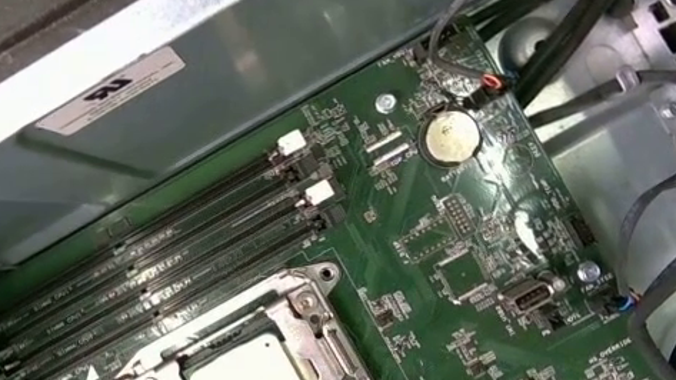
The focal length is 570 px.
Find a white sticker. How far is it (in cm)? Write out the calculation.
Position in the image: (110, 100)
Edges: (49, 130), (176, 55)
Size in the image = √((176 - 49)² + (130 - 55)²) = 147 px
Physical size ≈ 3.0 cm
Depth = focal length · physical size / size in the image = 570 · 3.0 / 147 = 11.6 cm
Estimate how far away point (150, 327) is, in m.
0.224
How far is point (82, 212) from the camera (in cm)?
21.8
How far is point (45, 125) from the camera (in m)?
0.110
